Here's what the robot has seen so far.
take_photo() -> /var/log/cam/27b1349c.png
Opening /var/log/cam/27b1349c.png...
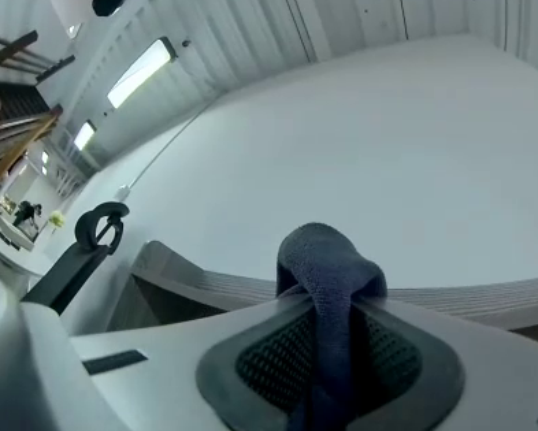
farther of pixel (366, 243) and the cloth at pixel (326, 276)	pixel (366, 243)
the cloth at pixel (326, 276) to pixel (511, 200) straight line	34.0 centimetres
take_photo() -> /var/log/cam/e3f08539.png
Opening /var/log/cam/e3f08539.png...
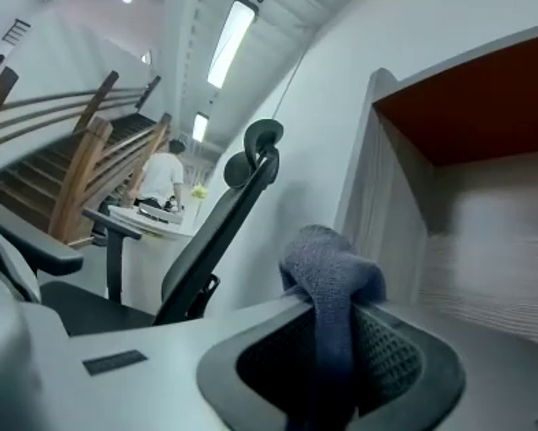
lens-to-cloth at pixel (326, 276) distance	9.7 centimetres
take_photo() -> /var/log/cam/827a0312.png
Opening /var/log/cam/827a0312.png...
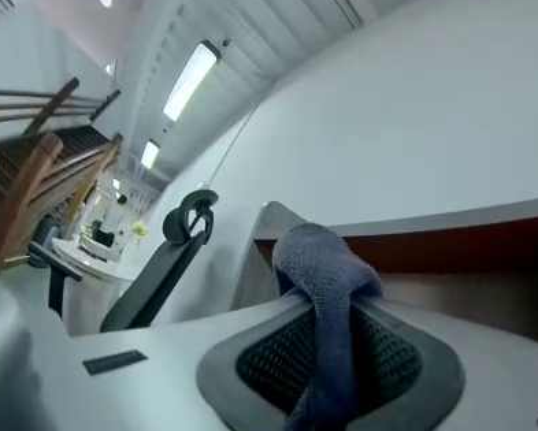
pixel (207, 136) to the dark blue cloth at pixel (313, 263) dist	316.6 centimetres
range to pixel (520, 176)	12.9 centimetres
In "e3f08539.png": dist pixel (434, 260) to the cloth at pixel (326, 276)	16.6 centimetres
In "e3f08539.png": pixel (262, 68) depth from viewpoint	211.2 centimetres
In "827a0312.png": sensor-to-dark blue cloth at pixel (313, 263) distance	10.2 centimetres
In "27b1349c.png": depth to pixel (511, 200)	17.3 centimetres
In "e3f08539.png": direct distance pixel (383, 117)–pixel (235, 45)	198.4 centimetres
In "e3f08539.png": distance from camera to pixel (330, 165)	44.5 centimetres
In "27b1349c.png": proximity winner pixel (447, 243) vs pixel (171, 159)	pixel (447, 243)
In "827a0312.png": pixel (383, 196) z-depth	30.1 centimetres
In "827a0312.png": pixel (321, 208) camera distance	41.3 centimetres
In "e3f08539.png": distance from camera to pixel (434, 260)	17.4 centimetres
